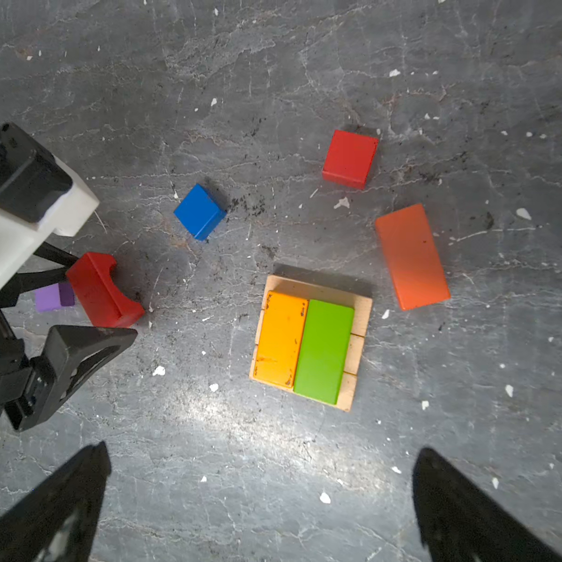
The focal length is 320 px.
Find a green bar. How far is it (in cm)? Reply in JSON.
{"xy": [330, 319], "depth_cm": 20.4}
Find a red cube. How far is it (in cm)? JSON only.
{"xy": [351, 149], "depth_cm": 21.4}
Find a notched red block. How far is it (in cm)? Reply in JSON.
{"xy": [111, 311], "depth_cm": 25.1}
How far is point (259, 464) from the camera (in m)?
0.246
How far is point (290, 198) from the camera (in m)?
0.241
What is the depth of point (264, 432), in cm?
24.6
